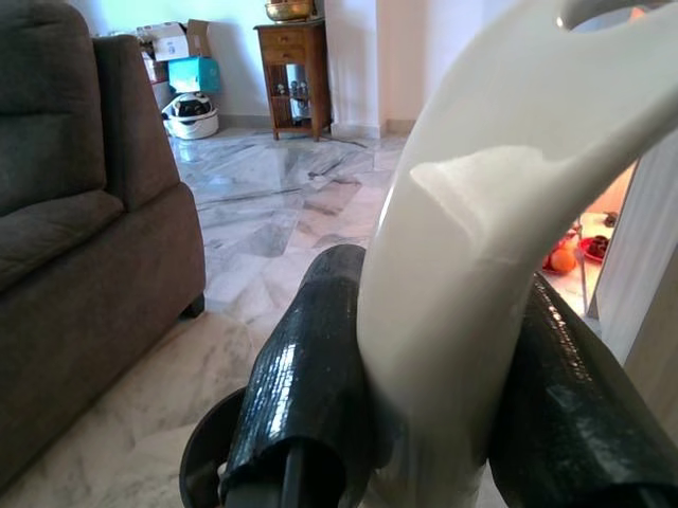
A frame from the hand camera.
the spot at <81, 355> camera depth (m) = 0.965
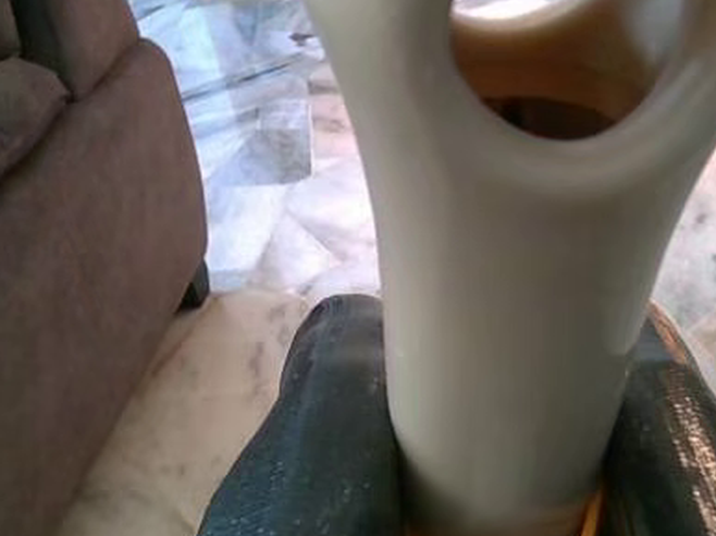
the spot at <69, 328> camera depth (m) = 0.902
